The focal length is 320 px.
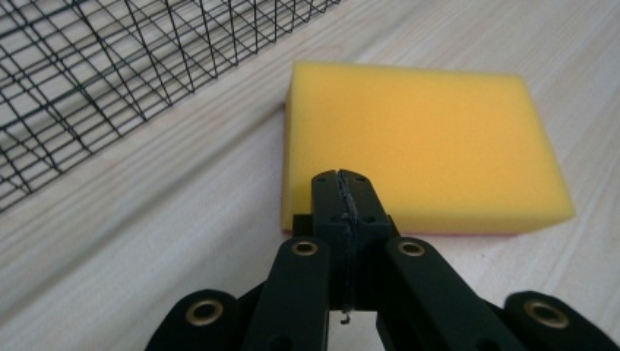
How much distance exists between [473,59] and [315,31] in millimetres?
97

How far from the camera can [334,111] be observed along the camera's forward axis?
132 millimetres

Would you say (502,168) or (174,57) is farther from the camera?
(174,57)

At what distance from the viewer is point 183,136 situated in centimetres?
14.9

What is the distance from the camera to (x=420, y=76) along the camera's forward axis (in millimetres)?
147

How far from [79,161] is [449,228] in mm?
162

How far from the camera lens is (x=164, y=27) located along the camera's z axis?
17.4 centimetres

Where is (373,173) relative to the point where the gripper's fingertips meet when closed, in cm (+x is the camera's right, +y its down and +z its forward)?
(1.6, -0.8, 1.3)

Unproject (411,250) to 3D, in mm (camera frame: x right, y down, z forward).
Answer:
(23, 17, 73)

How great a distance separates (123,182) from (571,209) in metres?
0.190

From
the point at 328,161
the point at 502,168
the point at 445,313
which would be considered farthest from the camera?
the point at 502,168

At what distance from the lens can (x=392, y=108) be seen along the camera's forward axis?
13.9 centimetres

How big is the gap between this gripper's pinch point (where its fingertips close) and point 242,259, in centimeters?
4.8

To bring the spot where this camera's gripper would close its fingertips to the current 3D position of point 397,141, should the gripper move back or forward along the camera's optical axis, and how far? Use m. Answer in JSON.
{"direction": "forward", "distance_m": 0.020}

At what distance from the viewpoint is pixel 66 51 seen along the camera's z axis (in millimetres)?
162

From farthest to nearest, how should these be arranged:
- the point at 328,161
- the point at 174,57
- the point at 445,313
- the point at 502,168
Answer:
the point at 174,57 → the point at 502,168 → the point at 328,161 → the point at 445,313

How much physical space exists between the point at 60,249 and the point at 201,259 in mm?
54

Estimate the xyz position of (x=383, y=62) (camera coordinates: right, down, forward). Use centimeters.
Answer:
(4.2, -6.5, 18.2)

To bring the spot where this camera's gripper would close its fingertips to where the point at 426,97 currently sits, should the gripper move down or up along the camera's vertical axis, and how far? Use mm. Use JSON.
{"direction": "up", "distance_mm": 43}

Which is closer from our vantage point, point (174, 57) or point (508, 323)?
point (508, 323)

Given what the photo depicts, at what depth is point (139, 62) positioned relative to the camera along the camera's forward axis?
0.163 meters

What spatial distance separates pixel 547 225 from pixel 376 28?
0.457 ft

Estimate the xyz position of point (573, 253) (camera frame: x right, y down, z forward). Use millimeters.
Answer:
(122, 36, 146)

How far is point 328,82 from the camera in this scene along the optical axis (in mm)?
133

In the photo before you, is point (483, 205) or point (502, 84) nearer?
point (483, 205)

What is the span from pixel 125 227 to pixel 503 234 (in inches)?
6.51

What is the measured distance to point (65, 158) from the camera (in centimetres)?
13.8
